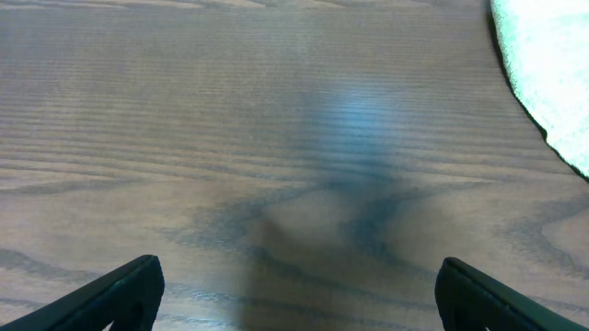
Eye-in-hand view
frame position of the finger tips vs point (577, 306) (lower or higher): higher
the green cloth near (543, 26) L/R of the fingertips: right
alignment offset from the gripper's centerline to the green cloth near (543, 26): right: 21.2 cm / up: 6.9 cm
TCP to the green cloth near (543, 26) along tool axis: 21.1 cm
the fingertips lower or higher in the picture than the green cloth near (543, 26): lower
